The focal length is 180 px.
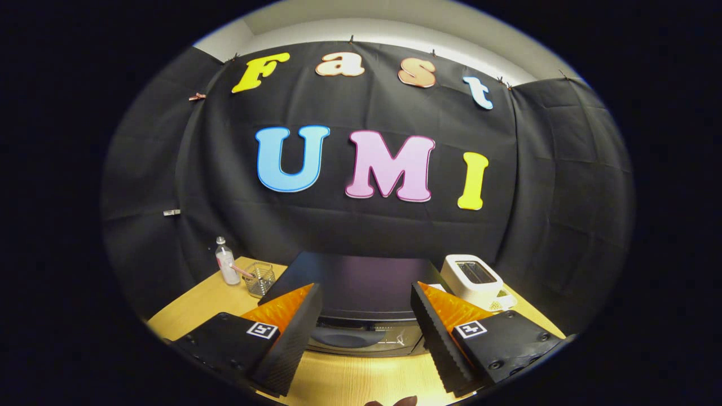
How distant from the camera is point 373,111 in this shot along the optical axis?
2.313 feet

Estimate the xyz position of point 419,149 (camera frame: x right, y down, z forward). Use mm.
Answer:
(229, -305, 737)

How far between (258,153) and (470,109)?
3.624 feet

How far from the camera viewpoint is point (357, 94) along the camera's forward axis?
0.686 meters

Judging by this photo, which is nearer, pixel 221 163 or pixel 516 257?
pixel 221 163

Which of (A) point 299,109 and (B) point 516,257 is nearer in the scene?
(A) point 299,109

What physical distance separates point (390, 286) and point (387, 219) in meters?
0.477

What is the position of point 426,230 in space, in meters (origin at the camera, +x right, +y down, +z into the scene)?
(0.260, 0.100, 0.780)

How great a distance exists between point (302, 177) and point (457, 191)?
26.98 inches

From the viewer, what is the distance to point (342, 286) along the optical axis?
298 millimetres

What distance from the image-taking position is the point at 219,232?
690 millimetres

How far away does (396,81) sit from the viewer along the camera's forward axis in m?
0.689

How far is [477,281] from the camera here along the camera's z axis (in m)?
0.361

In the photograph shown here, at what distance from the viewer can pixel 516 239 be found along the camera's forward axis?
80.0 cm

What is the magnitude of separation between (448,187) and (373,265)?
58.0cm

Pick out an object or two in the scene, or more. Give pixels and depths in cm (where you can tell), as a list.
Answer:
- wooden table (197, 307)
- dark toaster oven (361, 287): 29.7 cm
- door handle (347, 336)
- white pop-up toaster (472, 277): 38.1 cm
- clear plastic bottle (227, 262)
- small wire basket (259, 279)

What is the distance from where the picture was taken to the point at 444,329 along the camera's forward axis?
0.071 meters
